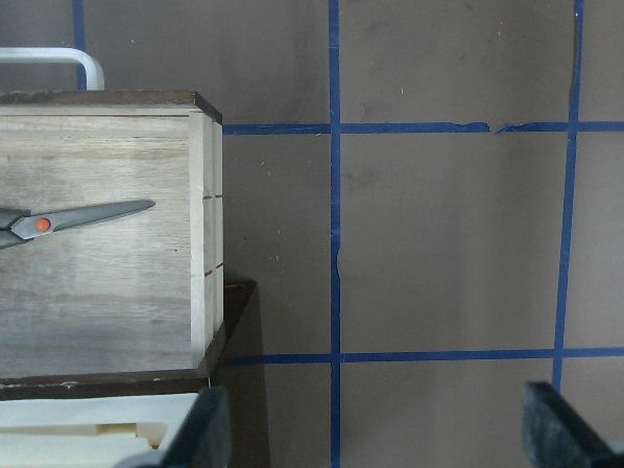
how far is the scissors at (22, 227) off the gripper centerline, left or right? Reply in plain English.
Maybe 0.248 m to the left.

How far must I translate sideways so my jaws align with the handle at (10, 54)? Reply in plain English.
About 0.233 m to the left, I think.

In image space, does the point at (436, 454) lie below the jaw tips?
Yes.

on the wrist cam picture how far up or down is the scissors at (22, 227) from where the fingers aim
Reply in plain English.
Estimate: 0.031 m up.

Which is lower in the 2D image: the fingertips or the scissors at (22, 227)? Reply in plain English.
In the 2D image, the fingertips appear lower than the scissors at (22, 227).

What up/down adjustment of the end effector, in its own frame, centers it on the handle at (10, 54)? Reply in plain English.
Estimate: 0.151 m up.

